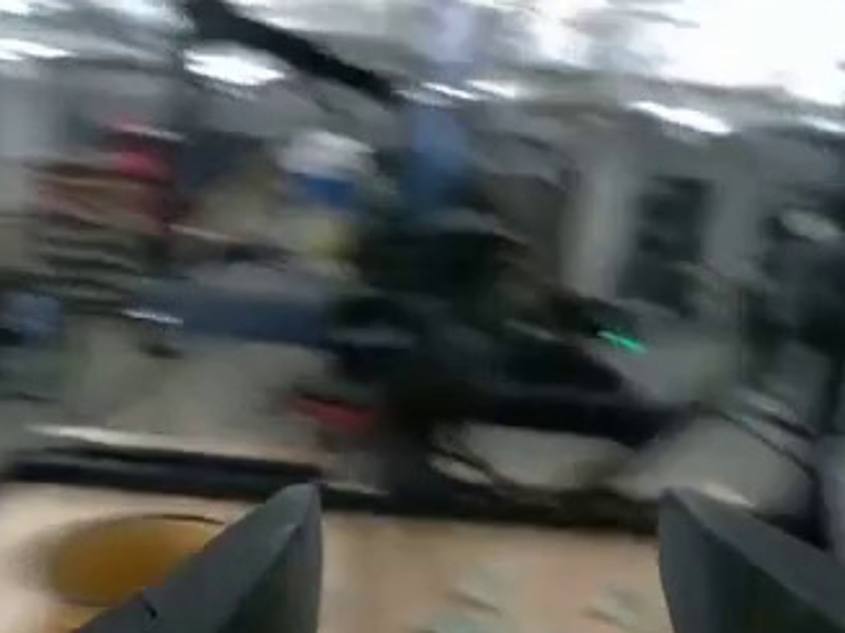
Operator: Would you say the mug at (x=125, y=559) is less than 80 centimeters from the gripper's fingertips?
Robot: yep
